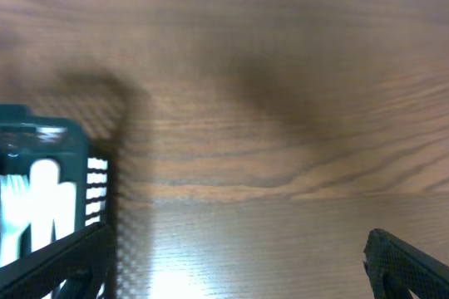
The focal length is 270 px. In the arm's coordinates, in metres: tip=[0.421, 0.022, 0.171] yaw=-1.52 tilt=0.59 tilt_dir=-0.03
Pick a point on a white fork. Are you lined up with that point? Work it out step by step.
White fork: pixel (15, 207)
Where the gripper would land: (227, 211)
Error right in the picture ~ -0.203 m
Error up in the picture ~ 0.002 m
Picture right, in the arm's axes = (cos(yaw), sin(yaw)) = (cos(-1.52), sin(-1.52)) = (0.051, -0.999)
Picture up, in the arm's axes = (-sin(yaw), cos(yaw)) = (0.999, 0.051)
Move = error right * picture right + error up * picture up = -0.203 * (0.051, -0.999) + 0.002 * (0.999, 0.051) = (-0.008, 0.203) m
New position = tip + move = (0.421, 0.022) + (-0.008, 0.203) = (0.413, 0.225) m
Length of the move = sqrt((-0.008)**2 + 0.203**2) = 0.203 m
Lined up (within 0.02 m)? 0.203 >= 0.02, so no
